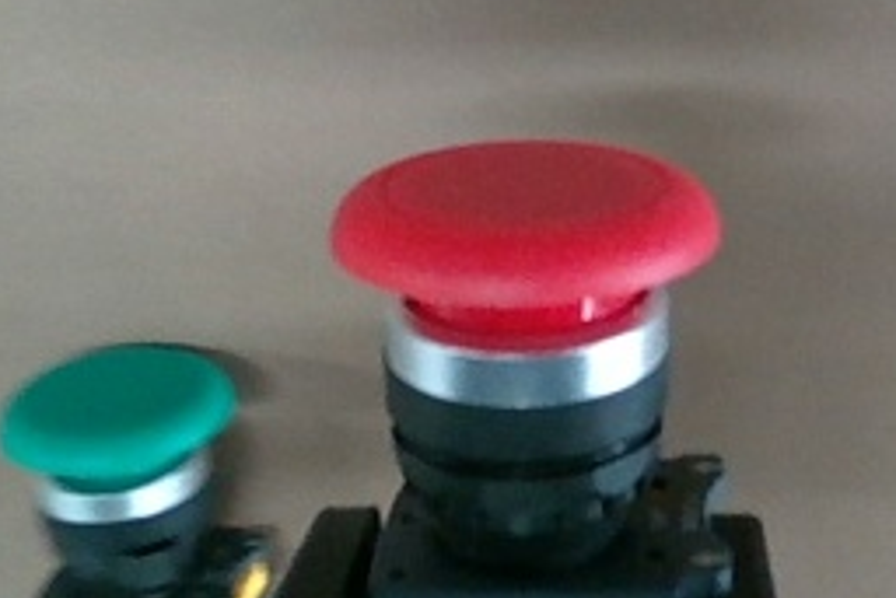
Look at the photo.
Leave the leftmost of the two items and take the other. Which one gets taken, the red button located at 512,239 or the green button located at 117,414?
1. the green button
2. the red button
2. the red button
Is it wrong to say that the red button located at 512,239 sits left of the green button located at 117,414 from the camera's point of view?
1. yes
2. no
1. yes
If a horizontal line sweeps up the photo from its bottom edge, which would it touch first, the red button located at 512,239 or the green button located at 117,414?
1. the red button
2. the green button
2. the green button
